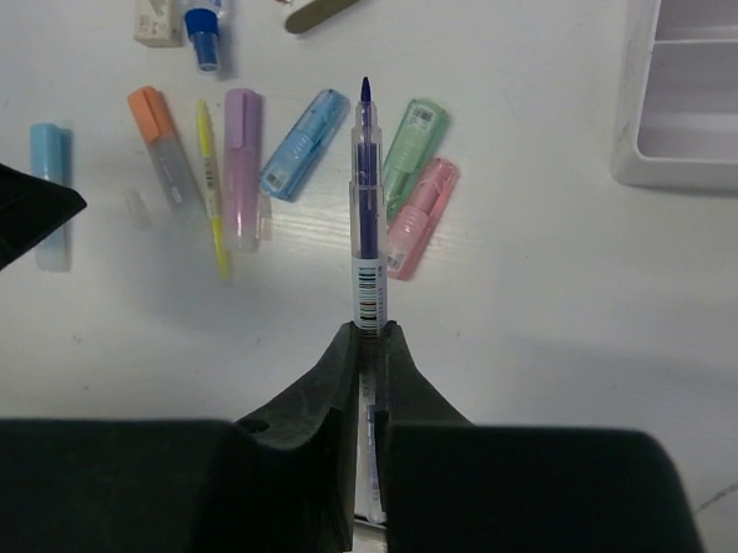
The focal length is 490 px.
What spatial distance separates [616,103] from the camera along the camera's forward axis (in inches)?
11.57

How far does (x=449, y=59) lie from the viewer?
1.058ft

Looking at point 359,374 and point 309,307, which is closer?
point 359,374

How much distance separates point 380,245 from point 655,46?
17.3cm

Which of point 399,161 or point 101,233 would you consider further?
point 101,233

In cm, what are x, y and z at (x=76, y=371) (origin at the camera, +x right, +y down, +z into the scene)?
(-23.9, 7.8, 40.8)

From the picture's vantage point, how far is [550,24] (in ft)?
1.000

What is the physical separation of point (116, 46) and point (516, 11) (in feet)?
1.013

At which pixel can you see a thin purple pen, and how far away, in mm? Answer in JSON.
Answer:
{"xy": [365, 191], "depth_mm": 126}

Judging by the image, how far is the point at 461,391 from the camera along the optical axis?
1.057ft

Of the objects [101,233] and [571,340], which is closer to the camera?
[571,340]

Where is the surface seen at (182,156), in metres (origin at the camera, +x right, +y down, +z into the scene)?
(-0.141, -0.091, 0.376)

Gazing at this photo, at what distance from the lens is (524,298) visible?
12.23 inches

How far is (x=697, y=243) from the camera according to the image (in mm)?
283

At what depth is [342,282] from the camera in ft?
1.129

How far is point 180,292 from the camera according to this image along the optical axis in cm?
38.0

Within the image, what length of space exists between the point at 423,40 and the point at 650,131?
0.157 meters

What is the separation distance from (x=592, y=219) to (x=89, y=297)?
38.4cm
